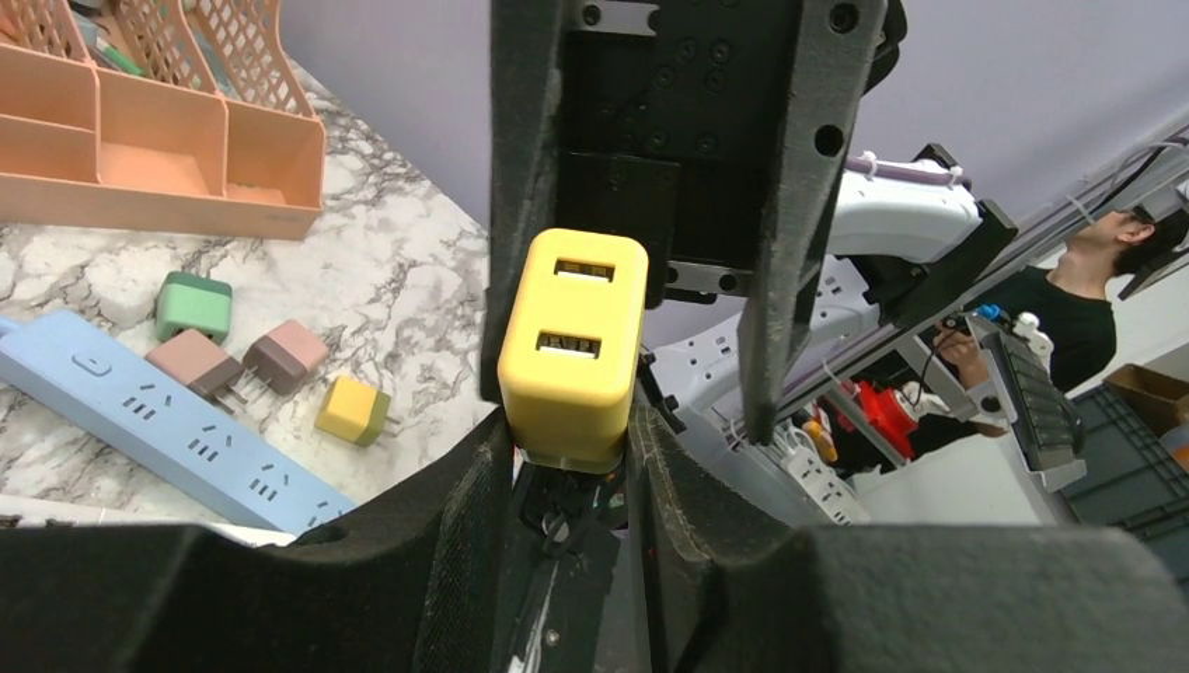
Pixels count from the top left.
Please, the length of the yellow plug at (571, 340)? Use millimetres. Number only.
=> 54
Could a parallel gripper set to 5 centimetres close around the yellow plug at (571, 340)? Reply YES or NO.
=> YES
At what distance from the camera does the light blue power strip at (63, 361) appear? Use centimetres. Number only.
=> 34.2
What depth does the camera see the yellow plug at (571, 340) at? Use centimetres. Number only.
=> 12.1
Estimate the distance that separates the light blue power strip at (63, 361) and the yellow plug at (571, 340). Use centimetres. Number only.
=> 37.2
